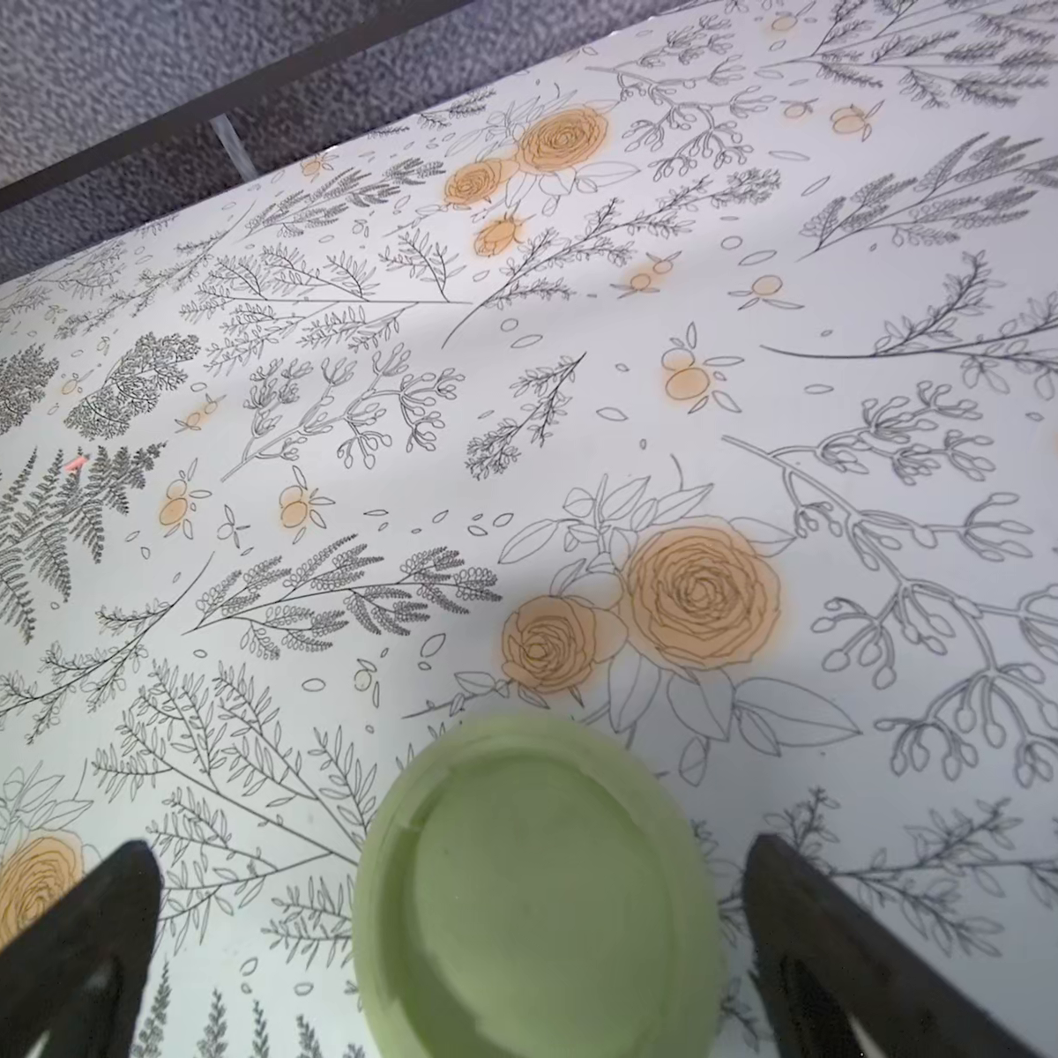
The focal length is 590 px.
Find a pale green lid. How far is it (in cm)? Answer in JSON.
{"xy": [537, 901], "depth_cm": 13.4}
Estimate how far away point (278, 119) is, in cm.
35.5
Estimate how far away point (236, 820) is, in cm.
17.2
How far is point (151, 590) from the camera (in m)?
0.222
